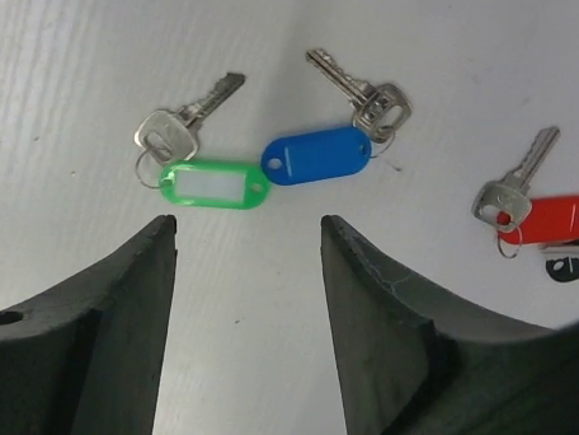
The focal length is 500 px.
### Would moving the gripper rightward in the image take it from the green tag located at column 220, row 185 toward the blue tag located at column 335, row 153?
yes

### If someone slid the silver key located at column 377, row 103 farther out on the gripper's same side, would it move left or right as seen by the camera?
right

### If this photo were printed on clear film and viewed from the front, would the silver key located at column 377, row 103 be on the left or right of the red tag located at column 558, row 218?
left

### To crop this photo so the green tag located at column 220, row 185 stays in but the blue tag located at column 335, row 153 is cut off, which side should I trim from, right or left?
right

